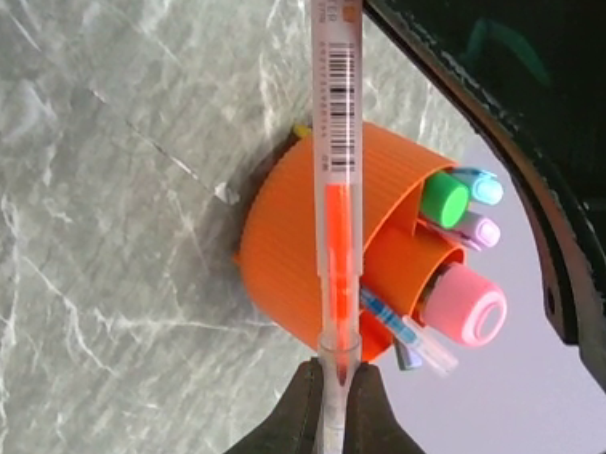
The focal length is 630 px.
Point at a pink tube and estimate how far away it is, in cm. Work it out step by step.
Pixel: (465, 307)
Edges: (431, 288), (502, 326)
Apparent span = sqrt((502 - 431)**2 + (326 - 288)**2) = 81 px
True span ~ 5.0 cm
Depth = focal length * true span / apparent span = 630 * 5.0 / 81 = 38.9 cm
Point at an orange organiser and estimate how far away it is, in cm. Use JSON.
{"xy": [278, 254], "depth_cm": 36.2}
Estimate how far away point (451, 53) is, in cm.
11.1
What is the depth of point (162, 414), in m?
0.440
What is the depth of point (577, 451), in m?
0.557
